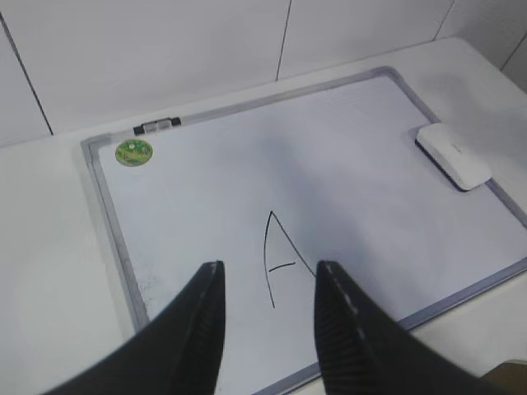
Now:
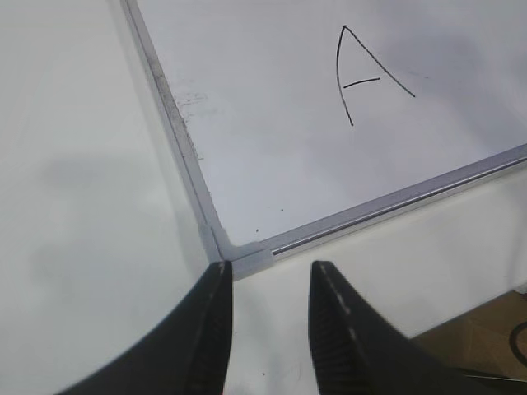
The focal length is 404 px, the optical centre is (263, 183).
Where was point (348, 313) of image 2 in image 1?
on the gripper
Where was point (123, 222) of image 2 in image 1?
out of view
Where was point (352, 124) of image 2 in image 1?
[274, 307]
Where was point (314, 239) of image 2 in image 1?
out of view
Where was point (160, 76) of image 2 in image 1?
[126, 259]
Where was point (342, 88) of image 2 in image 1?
[268, 272]
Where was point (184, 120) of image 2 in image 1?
[145, 304]
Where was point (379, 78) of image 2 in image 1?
[294, 263]
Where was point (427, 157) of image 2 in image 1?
hidden
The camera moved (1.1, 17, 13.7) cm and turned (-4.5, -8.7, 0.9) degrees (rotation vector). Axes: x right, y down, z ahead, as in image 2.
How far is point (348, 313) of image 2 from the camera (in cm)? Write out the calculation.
Same point in image 1: it moves with the camera, so can't triangulate
Depth ≈ 8.7 cm
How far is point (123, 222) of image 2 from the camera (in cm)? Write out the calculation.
Same point in image 1: out of view, so can't triangulate
Depth ≈ 34.0 cm
